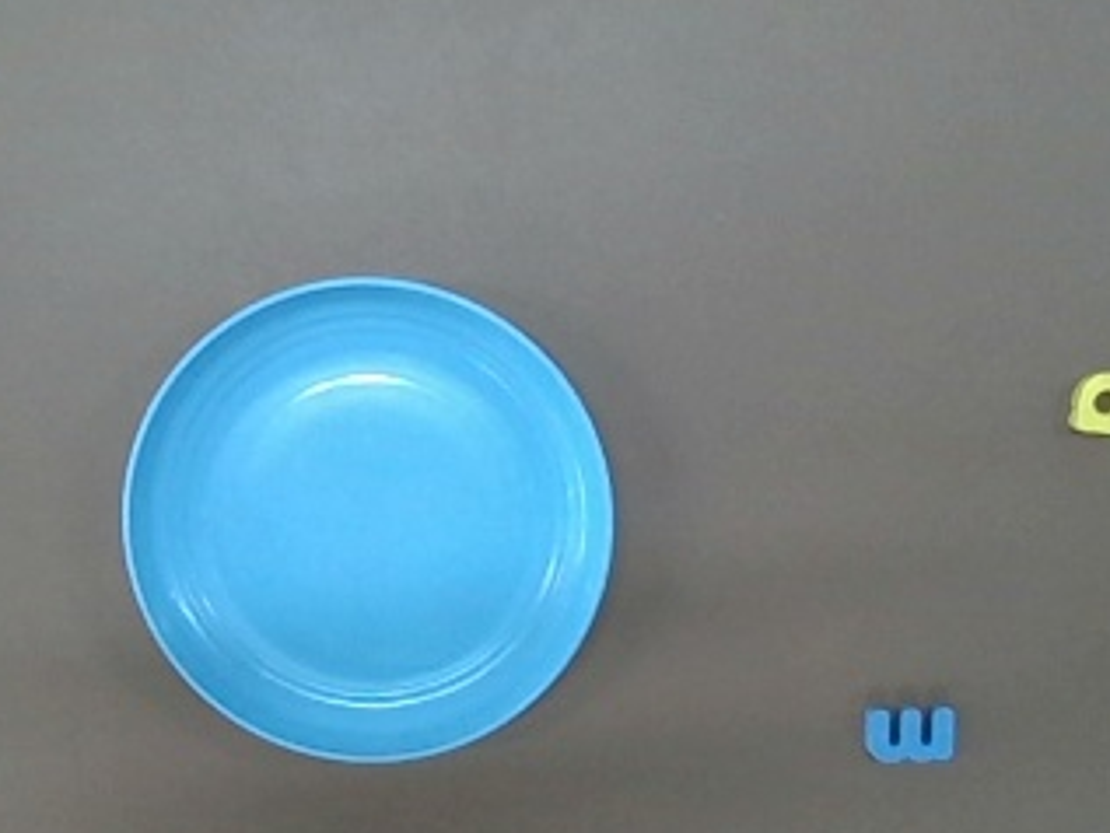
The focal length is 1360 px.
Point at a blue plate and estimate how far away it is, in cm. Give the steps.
Pixel: (372, 516)
Edge pixels: (124, 521), (611, 521)
Size in pixels = 611 - 124 = 487 px
Real size ≈ 19.6 cm
Depth = focal length · real size / size in pixels = 1360 · 19.6 / 487 = 54.7 cm
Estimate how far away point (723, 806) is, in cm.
59.1
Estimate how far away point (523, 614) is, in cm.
56.5
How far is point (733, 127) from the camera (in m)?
0.541
